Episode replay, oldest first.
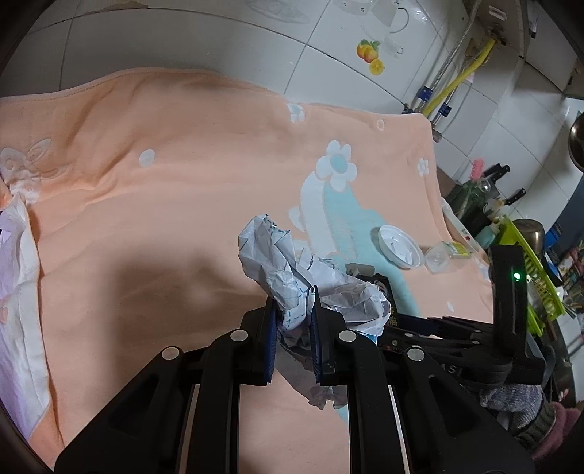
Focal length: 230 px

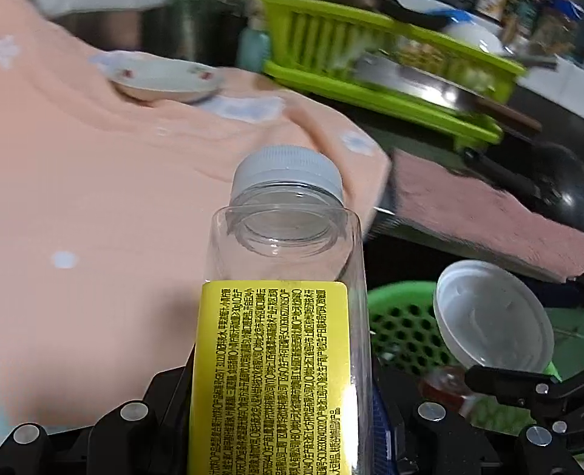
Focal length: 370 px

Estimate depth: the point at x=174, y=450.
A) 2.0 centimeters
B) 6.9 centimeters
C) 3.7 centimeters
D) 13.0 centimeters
B) 6.9 centimeters
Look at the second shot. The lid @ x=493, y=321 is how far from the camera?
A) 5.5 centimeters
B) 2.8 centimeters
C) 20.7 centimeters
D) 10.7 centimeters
C) 20.7 centimeters
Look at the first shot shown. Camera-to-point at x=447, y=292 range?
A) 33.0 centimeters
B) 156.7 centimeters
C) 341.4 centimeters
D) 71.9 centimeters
A) 33.0 centimeters
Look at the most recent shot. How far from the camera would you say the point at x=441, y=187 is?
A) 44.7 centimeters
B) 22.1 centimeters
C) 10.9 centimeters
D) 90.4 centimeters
A) 44.7 centimeters
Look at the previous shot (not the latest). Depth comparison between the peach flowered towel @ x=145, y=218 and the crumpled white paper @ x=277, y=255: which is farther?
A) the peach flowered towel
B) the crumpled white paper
A) the peach flowered towel
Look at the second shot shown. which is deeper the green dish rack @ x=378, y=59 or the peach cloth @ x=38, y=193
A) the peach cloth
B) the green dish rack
B) the green dish rack
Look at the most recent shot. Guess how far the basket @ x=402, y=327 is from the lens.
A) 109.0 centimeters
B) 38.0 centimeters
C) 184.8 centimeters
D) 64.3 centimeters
B) 38.0 centimeters
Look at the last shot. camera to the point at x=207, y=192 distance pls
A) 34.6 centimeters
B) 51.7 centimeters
A) 34.6 centimeters
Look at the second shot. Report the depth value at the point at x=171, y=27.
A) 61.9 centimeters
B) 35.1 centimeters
A) 61.9 centimeters
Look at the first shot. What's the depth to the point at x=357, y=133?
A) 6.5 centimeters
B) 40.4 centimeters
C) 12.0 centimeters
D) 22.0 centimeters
B) 40.4 centimeters
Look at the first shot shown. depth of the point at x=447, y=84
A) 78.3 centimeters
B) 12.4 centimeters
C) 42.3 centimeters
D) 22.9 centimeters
C) 42.3 centimeters
